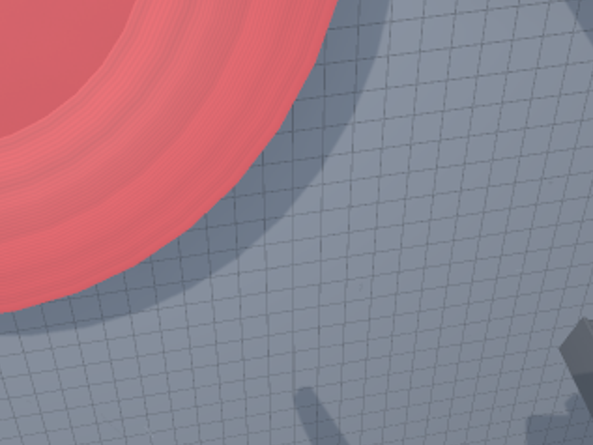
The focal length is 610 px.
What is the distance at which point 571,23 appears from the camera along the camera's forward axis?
23.5 centimetres

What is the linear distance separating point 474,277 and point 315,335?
2.80 inches

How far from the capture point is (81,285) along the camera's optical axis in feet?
0.65

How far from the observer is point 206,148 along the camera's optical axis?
0.638 feet

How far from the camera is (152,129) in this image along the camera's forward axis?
193mm

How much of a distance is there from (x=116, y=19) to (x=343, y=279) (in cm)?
13.5

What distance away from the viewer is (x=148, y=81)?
18.9 cm

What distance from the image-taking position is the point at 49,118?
188 millimetres

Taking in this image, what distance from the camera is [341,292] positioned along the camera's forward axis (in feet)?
0.86

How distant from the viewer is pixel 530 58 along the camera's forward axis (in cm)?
23.6

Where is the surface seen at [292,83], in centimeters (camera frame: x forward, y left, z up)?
(18.9, 0.2, 4.2)

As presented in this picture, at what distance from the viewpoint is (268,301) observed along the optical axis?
25.2cm

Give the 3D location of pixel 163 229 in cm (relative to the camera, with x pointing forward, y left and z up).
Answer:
(19.9, 4.4, -0.2)

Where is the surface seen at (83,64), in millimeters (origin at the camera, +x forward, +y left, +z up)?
(185, 66, 50)
